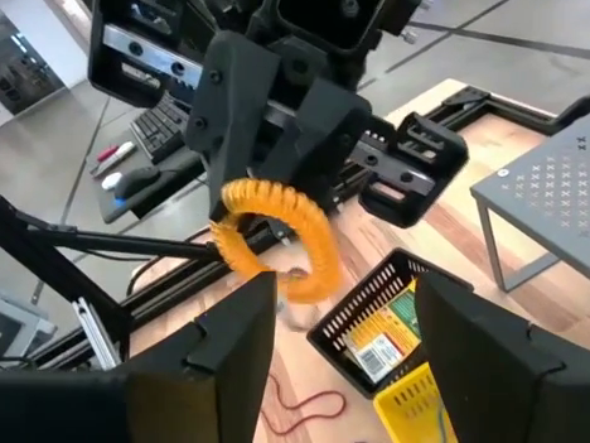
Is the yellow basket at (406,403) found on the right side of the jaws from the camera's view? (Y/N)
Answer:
Y
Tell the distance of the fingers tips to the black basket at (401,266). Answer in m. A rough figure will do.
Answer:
0.41 metres
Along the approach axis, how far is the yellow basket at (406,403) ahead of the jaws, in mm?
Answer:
199 millimetres
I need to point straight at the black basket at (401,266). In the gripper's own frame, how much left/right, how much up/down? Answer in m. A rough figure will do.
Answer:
right 0.10 metres, then down 0.18 metres
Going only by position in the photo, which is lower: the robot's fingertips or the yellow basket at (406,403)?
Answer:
the yellow basket at (406,403)
